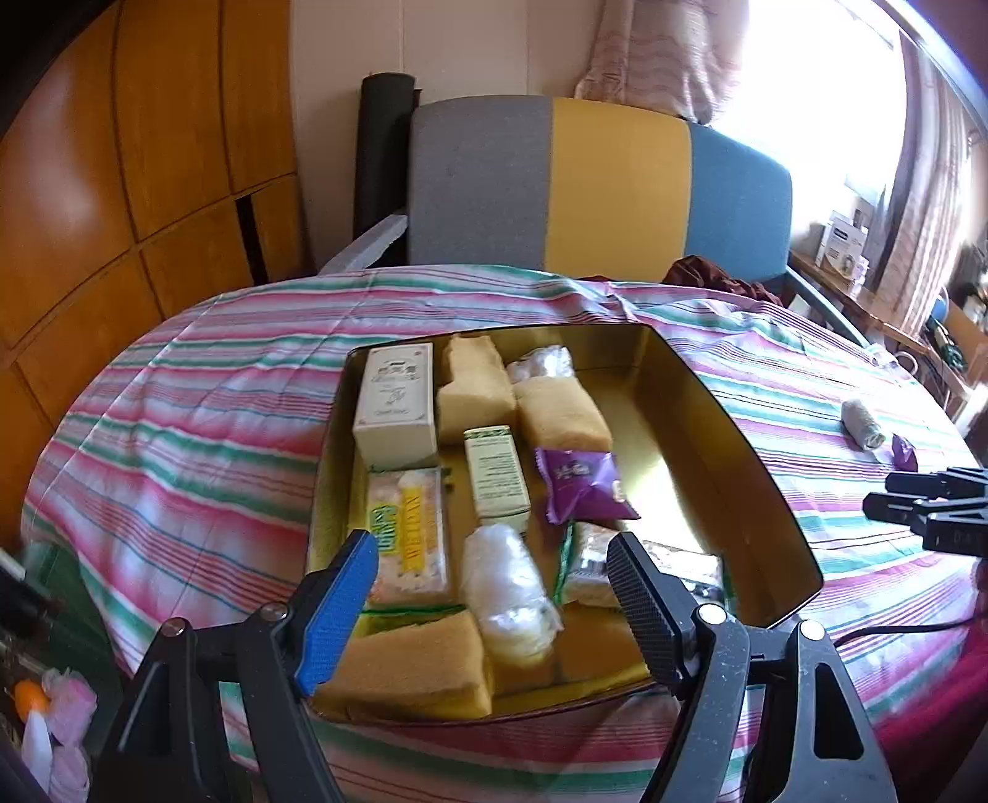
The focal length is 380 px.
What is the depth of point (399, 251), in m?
0.945
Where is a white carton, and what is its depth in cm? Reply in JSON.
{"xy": [394, 401], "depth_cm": 24.9}
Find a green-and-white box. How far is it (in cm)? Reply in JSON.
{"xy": [496, 475], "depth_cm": 22.6}
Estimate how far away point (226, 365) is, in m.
0.380
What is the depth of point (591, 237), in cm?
86.3
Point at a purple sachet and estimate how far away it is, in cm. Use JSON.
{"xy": [580, 483], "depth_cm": 22.1}
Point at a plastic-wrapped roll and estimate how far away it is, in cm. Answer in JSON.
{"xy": [510, 587], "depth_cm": 16.8}
